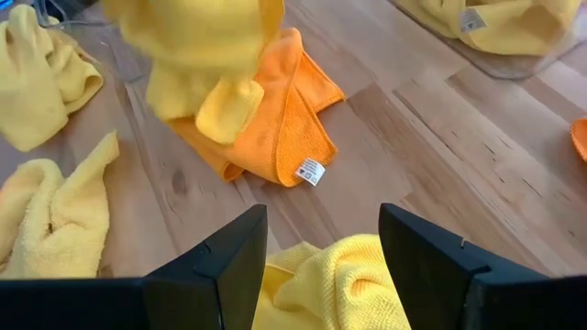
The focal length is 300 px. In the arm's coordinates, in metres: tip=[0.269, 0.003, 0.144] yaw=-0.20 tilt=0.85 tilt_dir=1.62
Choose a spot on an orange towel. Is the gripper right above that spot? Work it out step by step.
Orange towel: at (275, 119)
Spot straight below the gripper: (354, 254)
Error right in the picture ≈ -0.070 m
Error up in the picture ≈ 0.139 m
Picture right, in the arm's axes = (cos(yaw), sin(yaw)) = (cos(-0.20), sin(-0.20)) = (0.980, -0.199)
Picture up, in the arm's axes = (-sin(yaw), cos(yaw)) = (0.199, 0.980)
Move = error right · picture right + error up · picture up = -0.070 · (0.980, -0.199) + 0.139 · (0.199, 0.980) = (-0.041, 0.150) m
Target = tip + move = (0.269, 0.003) + (-0.041, 0.150) = (0.228, 0.153) m
Length of the move = √((-0.041)² + 0.150²) = 0.156 m
Lined up (within 0.02 m)? 0.156 ≥ 0.02, so no
